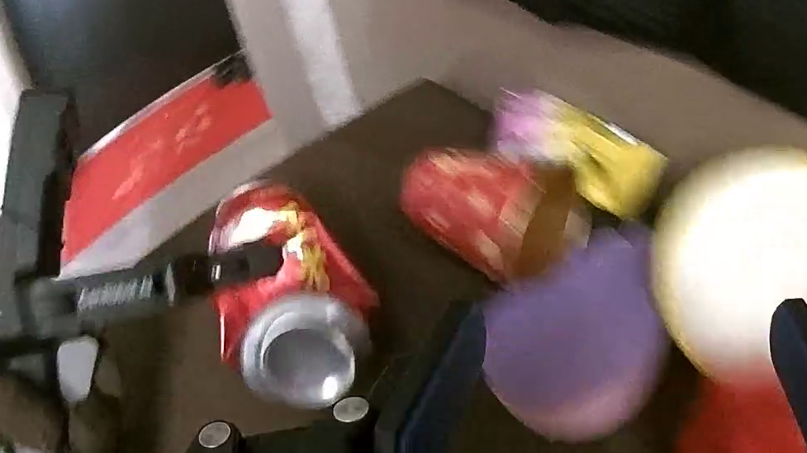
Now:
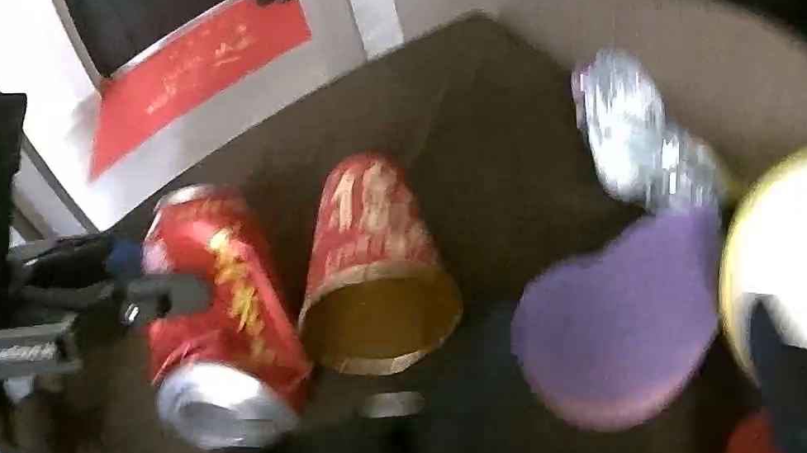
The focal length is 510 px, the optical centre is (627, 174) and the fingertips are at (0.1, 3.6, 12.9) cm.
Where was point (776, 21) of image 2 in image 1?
[686, 55]
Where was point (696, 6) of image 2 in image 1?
[616, 50]
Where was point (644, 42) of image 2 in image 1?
[575, 89]
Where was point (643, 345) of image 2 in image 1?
[602, 355]
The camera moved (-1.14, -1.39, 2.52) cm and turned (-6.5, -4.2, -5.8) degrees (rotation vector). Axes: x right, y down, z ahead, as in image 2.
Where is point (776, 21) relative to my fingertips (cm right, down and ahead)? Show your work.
Match in image 1: (686, 55)
Lens distortion: too large to triangulate
Depth ~ 20.5 cm
Right of the camera ~ 6.4 cm
Down from the camera ~ -6.5 cm
Offset = (right, down, depth) - fingertips = (6.4, -6.5, 20.5) - (0.1, 3.6, 12.9) = (6.3, -10.1, 7.6) cm
If I closed now, would that point be between the fingertips? no
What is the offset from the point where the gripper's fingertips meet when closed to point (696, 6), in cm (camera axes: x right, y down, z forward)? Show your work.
Match in image 1: (616, 50)
Lens distortion: too large to triangulate
Depth ~ 24.0 cm
Right of the camera ~ 3.4 cm
Down from the camera ~ -8.3 cm
Offset = (right, down, depth) - fingertips = (3.4, -8.3, 24.0) - (0.1, 3.6, 12.9) = (3.3, -11.9, 11.1) cm
If I closed now, would that point be between the fingertips? no
